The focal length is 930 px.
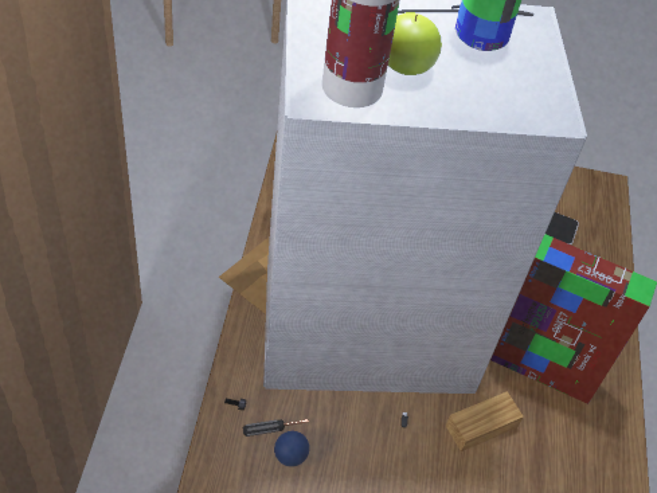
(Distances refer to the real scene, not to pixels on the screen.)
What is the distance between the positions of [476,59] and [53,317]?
108.3 cm

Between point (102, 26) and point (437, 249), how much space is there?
0.932m

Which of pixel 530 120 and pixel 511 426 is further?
pixel 511 426

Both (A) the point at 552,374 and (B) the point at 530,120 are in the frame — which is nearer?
(B) the point at 530,120

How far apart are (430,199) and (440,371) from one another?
1.456ft

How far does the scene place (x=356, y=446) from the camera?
1.541 m

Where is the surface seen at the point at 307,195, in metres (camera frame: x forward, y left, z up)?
(1.206, 0.027, 0.066)

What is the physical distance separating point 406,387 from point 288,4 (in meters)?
0.699

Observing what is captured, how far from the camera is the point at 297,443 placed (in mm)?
1474

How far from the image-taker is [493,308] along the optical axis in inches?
55.70

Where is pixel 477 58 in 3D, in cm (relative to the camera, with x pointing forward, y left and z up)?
(120.3, -19.5, 24.6)

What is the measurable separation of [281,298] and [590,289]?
0.479 metres

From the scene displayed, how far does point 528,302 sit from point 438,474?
320 millimetres

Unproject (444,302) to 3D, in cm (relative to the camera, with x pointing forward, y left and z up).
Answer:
(140.1, -17.6, -8.6)

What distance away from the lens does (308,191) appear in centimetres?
119.9

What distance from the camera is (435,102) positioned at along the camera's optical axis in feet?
3.744

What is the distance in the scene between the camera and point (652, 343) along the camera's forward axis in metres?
2.774

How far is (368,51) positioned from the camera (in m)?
1.054

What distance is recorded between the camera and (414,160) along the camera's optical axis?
1156 mm

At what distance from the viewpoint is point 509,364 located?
165.2 centimetres
